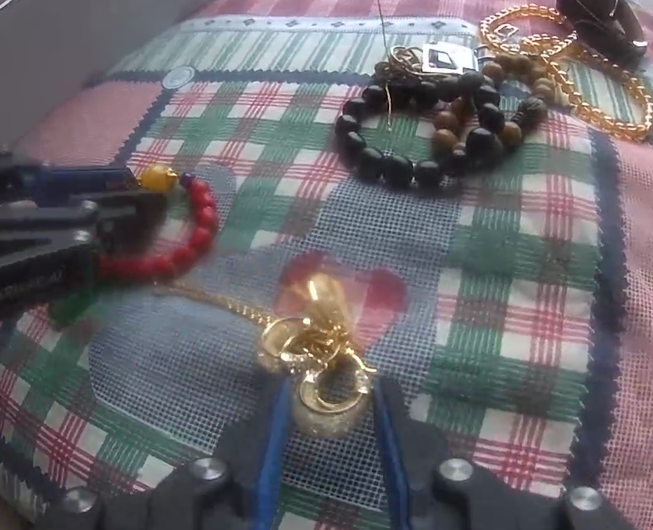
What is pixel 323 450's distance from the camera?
12.6cm

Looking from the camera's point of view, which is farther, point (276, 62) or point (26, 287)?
point (276, 62)

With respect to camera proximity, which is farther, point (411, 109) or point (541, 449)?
point (411, 109)

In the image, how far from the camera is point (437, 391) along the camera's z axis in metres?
0.13

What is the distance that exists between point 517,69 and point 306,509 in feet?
0.72

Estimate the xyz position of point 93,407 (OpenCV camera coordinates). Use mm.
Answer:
(-88, 53, 138)

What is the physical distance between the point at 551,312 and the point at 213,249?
133mm

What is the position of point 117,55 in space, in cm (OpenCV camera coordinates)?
(-16.4, -16.5, 28.1)

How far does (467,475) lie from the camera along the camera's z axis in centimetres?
7.3

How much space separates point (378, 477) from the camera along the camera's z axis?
120mm

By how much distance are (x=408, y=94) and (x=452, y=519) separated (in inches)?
7.25

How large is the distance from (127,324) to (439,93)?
0.17 metres

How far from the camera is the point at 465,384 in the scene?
0.13 m

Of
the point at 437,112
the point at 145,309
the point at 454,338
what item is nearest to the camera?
the point at 454,338

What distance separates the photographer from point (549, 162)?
0.16m

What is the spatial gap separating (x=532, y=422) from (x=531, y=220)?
0.07m

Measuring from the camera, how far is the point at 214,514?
69 mm

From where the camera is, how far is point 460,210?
0.528ft

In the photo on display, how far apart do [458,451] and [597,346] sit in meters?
0.06

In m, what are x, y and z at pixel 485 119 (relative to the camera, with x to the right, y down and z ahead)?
(0.065, -0.060, 0.161)

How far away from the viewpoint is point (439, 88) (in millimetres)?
187

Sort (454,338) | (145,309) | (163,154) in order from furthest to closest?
(163,154), (145,309), (454,338)

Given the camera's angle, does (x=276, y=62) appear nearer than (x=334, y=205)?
No
